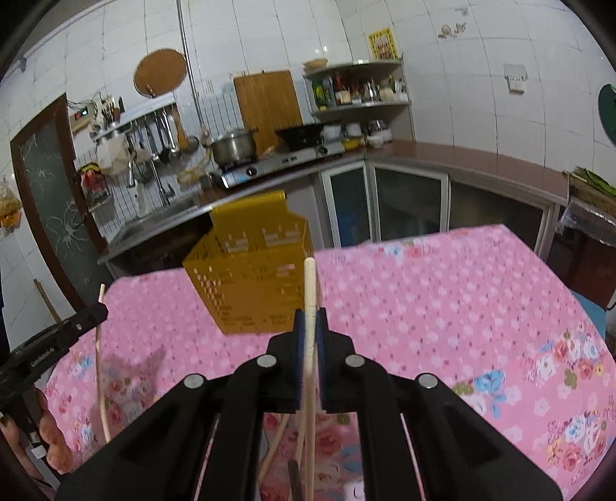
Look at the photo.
### Which object lies further away from the lens, the holder at x=250, y=278 or the spot at pixel x=433, y=284? Answer in a sentence.
The farther one is the spot at pixel x=433, y=284.

### what's the real distance the holder at x=250, y=278 to the spot at pixel x=399, y=198
Report lengths in cm. Tell me briefly.
Somewhere around 117.2 cm.

### So is the spot at pixel x=221, y=349 further from the camera than 20 cm, would you say? True or false?
true

### Measure how far the spot at pixel x=273, y=367 and the spot at pixel x=242, y=101 are from each other. Report lengths in cm. Tell me briefly.
About 168.6 cm apart.

### Find the distance between the spot at pixel x=221, y=349 and the spot at pixel x=433, y=284. Report lengths in cm. Tell me briefly.
Around 32.5 cm.

### The spot at pixel x=273, y=367 or the spot at pixel x=399, y=198: which one is nearer the camera? Answer in a sentence.
The spot at pixel x=273, y=367 sits closer.

